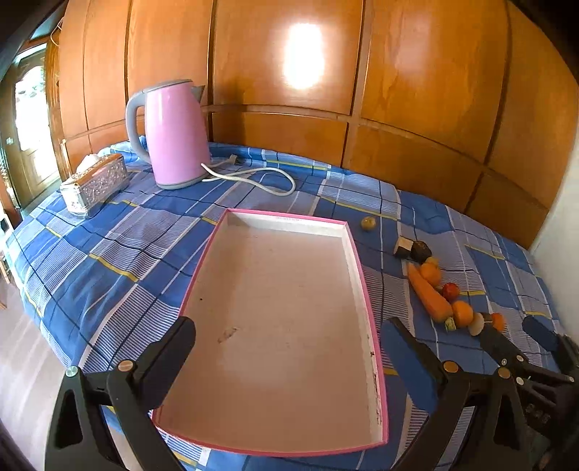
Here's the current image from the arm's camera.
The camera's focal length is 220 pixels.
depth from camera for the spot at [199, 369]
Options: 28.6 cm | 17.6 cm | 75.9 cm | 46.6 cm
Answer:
17.6 cm
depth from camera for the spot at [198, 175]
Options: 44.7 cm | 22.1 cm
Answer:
44.7 cm
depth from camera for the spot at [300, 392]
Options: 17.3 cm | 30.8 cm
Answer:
17.3 cm
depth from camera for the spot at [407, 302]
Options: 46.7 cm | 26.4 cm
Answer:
26.4 cm
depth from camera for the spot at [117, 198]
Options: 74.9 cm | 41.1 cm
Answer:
41.1 cm
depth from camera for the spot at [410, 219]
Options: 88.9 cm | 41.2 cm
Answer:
41.2 cm
